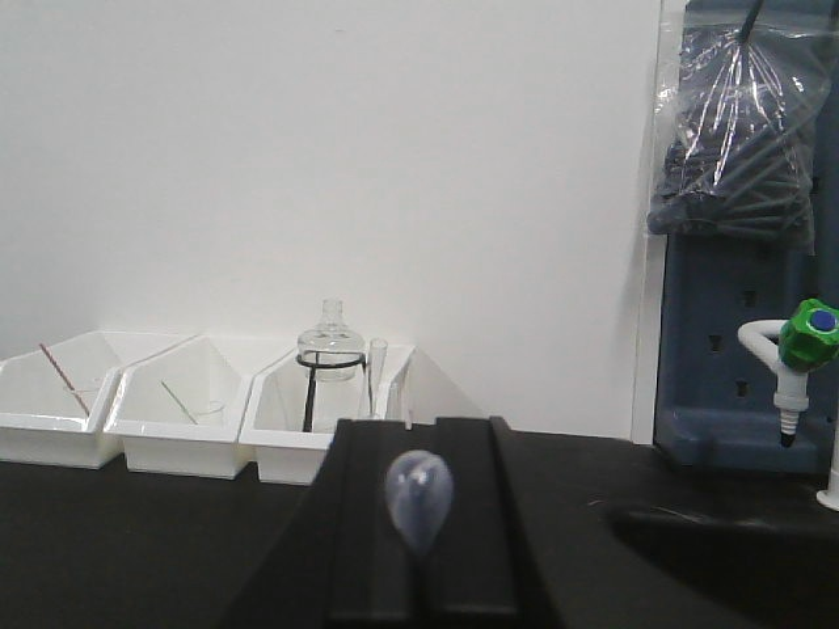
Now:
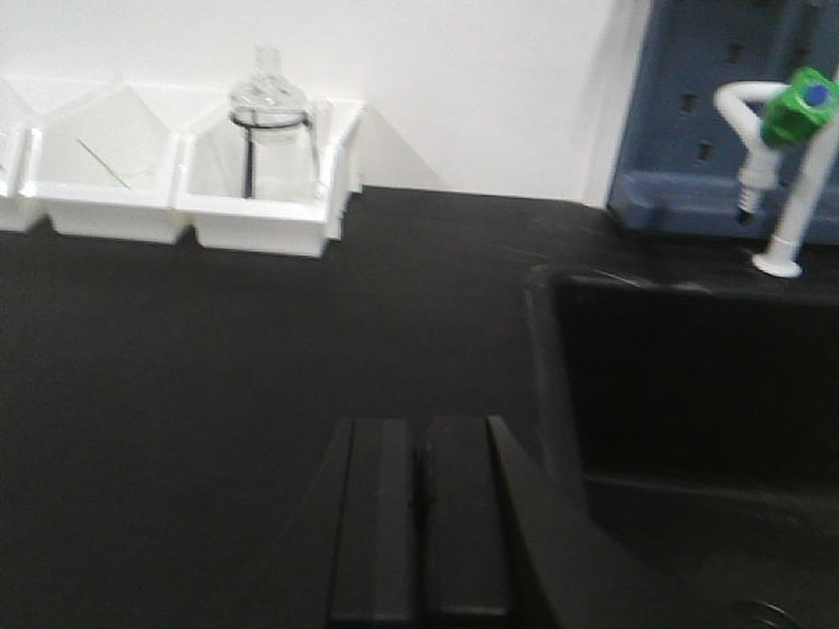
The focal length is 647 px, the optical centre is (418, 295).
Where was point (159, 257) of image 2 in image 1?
[219, 489]
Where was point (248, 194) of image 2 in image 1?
[307, 429]
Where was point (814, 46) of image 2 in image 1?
[821, 290]
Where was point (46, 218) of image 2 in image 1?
[121, 455]
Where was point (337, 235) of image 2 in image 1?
hidden
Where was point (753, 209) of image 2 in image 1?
[794, 431]
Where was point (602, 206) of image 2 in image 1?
[650, 443]
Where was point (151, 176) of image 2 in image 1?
[219, 415]
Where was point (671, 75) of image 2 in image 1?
[696, 319]
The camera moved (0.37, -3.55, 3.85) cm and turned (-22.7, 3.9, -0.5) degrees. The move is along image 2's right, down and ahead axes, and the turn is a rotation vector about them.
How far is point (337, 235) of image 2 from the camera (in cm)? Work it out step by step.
Same point in image 1: hidden, so can't triangulate
Estimated depth ~ 72.1 cm
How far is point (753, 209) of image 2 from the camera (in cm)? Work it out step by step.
Same point in image 1: (794, 431)
Lens distortion: small
Corrected for the turn = (794, 431) rotated by (22.7, -3.9, 0.5) degrees = (735, 174)
Parallax in y = 174 - 209 = -35 px
Pixels from centre = 174 - 295 = -121 px
Depth = (focal length * move down - pixels from centre * move ahead) / parallax = (647 * (-3.55) - (-121) * 3.85) / (-35) = (-2296.85 - (-465.85)) / (-35) = -1831 / (-35) = 52.3 cm
